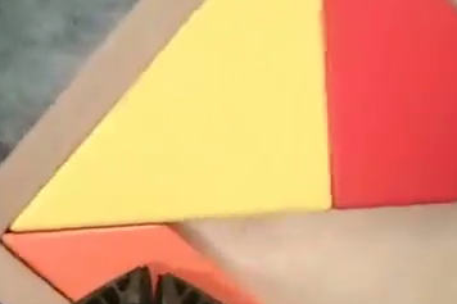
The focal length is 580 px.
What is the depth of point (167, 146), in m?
0.129
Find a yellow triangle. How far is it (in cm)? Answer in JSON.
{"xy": [216, 134], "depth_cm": 12.9}
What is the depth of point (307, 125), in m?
0.129
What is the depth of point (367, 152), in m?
0.129
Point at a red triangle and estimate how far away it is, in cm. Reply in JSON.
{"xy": [438, 118], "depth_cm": 12.9}
